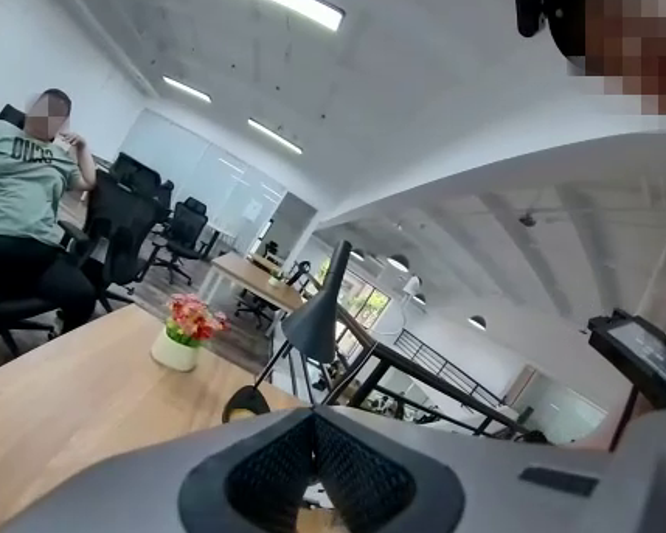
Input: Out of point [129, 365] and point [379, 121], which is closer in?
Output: Point [129, 365].
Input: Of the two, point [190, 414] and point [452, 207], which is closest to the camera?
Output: Point [190, 414].
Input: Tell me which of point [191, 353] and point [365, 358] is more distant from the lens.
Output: Point [365, 358].
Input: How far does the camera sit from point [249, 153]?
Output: 4.7 m.
